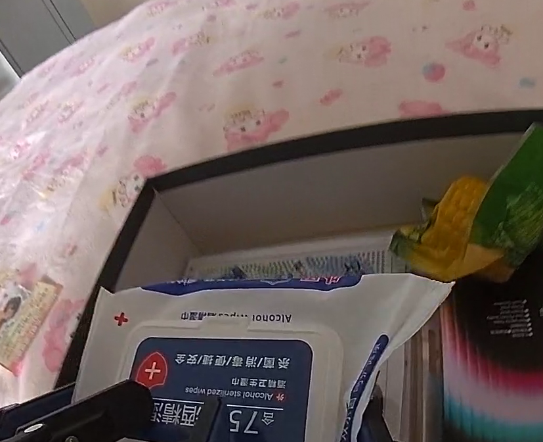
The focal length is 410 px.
[request] What distance is the surface at (343,361) from the camera at? No need to be exact.
[reply] about 13cm
[request] Of the surface at (457,322) and the surface at (75,16), which is a longer way from the camera?
[reply] the surface at (75,16)
[request] From where the camera stands, is the surface at (472,132) or the surface at (271,337) closer?
[reply] the surface at (271,337)
[request] What's farther from the viewpoint: the surface at (527,179) or the surface at (457,207)?
[reply] the surface at (457,207)
[request] Can you estimate how far the surface at (343,361) is from the surface at (75,16)? No need to be exact.
[reply] about 287cm
